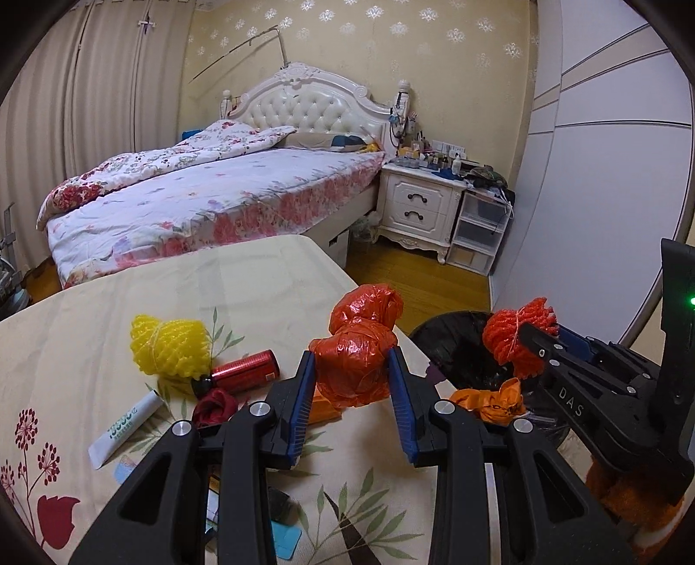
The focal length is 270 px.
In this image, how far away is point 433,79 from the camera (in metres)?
1.418

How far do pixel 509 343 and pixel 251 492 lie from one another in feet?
0.686

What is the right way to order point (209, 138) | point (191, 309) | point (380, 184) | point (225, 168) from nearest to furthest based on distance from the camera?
point (191, 309) → point (225, 168) → point (380, 184) → point (209, 138)

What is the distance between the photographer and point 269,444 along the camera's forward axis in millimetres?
66

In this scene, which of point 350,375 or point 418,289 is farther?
point 418,289

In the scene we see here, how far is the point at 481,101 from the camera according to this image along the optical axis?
4.501 feet

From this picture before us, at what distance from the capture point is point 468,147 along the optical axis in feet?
5.252

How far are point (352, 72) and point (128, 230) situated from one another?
203.5cm

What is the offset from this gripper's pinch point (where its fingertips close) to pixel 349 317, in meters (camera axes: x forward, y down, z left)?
(0.016, -0.021, 0.001)

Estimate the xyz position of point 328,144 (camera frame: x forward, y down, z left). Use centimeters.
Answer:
(156.3, -97.5, 15.1)

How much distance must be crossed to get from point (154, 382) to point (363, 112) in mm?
2106

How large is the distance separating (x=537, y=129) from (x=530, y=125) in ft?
0.762

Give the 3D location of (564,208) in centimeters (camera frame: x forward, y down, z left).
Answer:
(64.0, -27.6, -70.5)

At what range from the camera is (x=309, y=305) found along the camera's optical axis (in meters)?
0.281

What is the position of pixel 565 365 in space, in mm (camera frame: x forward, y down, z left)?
(108, 41, -118)

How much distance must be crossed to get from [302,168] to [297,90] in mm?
1395

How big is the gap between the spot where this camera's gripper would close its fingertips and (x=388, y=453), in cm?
8.7

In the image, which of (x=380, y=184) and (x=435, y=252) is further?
(x=435, y=252)

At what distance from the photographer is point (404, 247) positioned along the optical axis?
1813mm

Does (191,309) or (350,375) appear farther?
(191,309)

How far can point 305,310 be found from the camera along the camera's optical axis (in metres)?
0.275

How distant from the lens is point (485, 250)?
157.5 cm

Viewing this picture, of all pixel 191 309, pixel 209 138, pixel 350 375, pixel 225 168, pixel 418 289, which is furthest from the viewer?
pixel 209 138

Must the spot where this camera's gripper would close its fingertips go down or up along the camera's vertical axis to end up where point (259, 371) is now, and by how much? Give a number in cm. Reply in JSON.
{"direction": "down", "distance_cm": 2.5}

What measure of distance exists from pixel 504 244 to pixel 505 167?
61.3 centimetres

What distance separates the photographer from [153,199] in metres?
0.605

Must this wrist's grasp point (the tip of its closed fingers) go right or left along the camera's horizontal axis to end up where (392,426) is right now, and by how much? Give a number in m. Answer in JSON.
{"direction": "right", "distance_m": 0.031}
